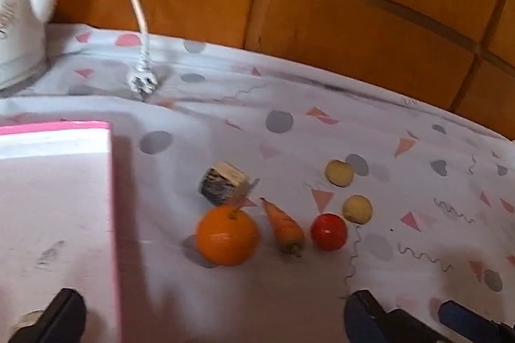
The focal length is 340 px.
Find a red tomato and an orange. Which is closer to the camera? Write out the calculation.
Red tomato: at (329, 229), depth ≈ 25.1 cm
Orange: at (227, 237), depth ≈ 21.5 cm
Compare the depths: 21.5 < 25.1
Closer to the camera: orange
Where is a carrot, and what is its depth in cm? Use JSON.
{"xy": [286, 229], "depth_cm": 24.7}
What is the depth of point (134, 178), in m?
0.271
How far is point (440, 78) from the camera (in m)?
0.464
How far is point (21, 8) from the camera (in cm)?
29.9
